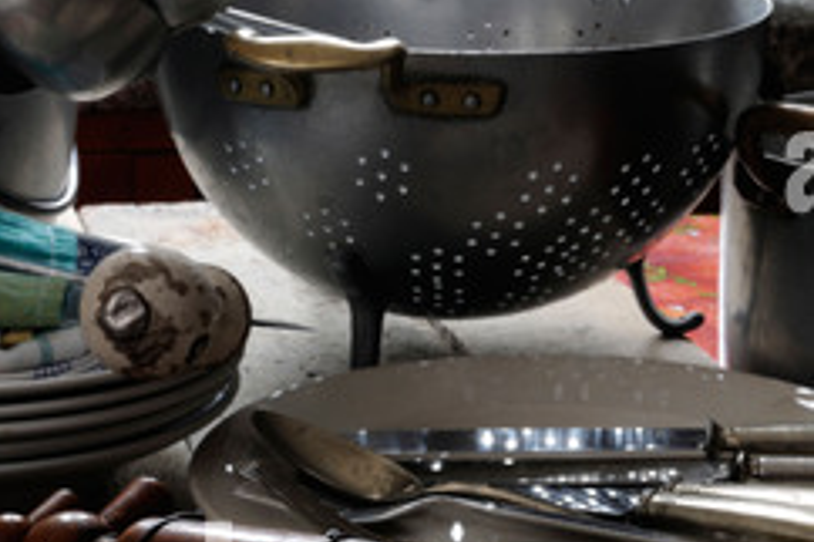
Question: How far does the metal colander at (462,119) lie from the point of view of this shot?
[1] 51.3 cm [2] 74.1 cm [3] 107.0 cm
Answer: [3]

